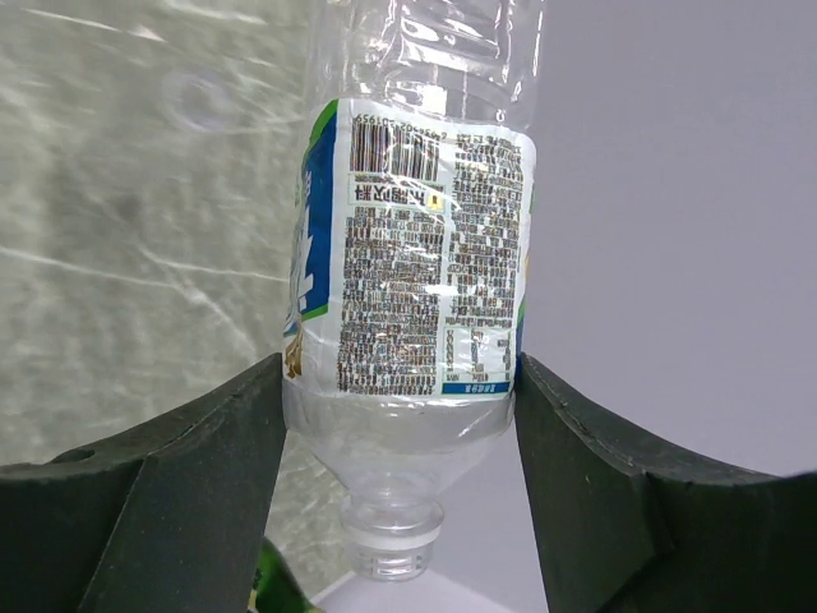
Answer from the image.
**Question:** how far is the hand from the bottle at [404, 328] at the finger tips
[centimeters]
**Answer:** About 2.9 cm straight-line.

